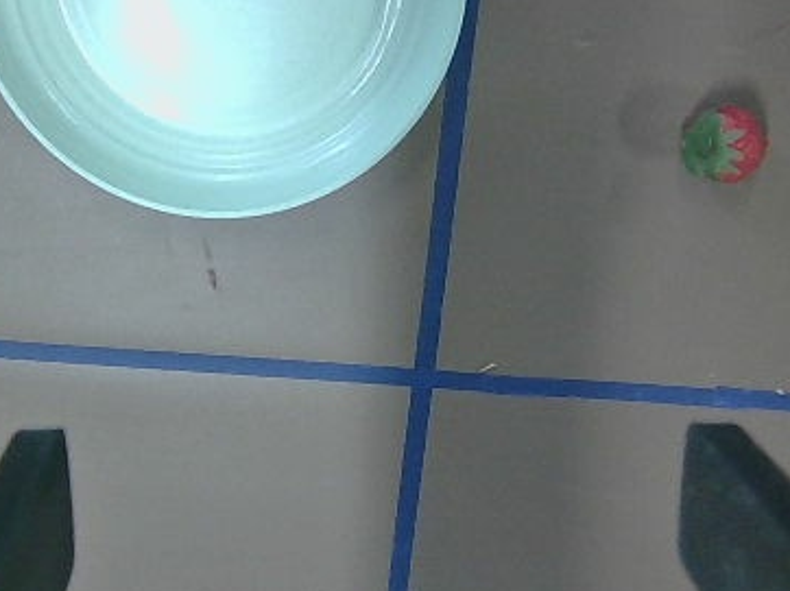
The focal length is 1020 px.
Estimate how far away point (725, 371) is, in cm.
47.3
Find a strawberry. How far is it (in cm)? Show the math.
Pixel: (723, 142)
Endpoints: (724, 105), (724, 182)
Size in pixels = 182 - 105 = 77 px
Actual size ≈ 3.1 cm
Depth = focal length · actual size / size in pixels = 1020 · 3.1 / 77 = 41.1 cm
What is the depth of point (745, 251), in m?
0.452
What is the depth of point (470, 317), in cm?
46.8
